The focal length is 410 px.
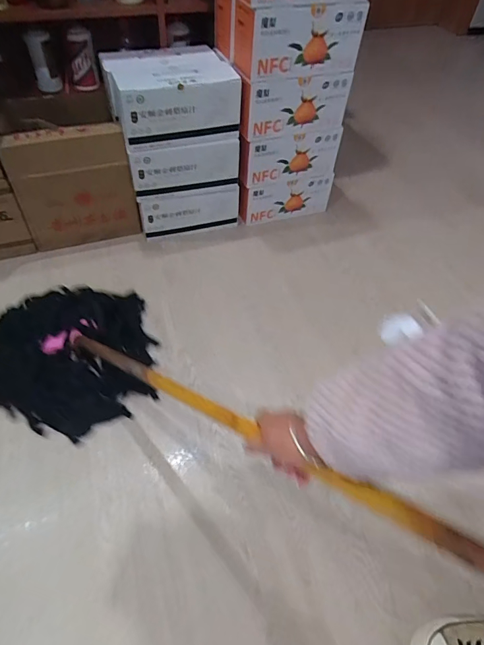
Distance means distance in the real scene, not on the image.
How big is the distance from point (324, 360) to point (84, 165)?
0.812 metres

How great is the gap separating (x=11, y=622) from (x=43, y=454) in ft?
0.940

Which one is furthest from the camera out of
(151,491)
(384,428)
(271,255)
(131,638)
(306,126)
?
(271,255)

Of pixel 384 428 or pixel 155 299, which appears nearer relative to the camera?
pixel 384 428

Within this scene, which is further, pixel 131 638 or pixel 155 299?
pixel 155 299

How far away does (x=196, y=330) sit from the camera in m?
1.074

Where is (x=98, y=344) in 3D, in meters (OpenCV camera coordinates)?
(-0.309, 0.048, 0.877)

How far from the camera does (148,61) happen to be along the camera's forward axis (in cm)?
106.0

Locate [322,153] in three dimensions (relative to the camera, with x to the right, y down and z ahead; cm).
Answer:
(25.7, -53.7, 129.8)

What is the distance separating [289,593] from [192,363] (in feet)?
1.714

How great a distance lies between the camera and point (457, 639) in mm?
652

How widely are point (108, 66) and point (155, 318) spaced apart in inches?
25.29

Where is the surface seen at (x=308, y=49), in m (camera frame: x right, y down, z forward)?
(0.165, -0.681, 1.014)

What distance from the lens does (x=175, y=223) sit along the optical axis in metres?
1.287

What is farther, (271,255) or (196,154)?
(271,255)

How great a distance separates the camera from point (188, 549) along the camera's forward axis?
29.73 inches

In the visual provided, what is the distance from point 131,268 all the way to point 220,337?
0.375m

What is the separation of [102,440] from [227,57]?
1035 millimetres

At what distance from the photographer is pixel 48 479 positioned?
2.708 feet

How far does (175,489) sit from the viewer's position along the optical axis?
2.708 feet

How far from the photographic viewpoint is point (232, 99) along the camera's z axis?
3.432 ft

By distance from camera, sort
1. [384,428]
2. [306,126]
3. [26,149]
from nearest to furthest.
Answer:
[384,428]
[26,149]
[306,126]

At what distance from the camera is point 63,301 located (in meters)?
1.051
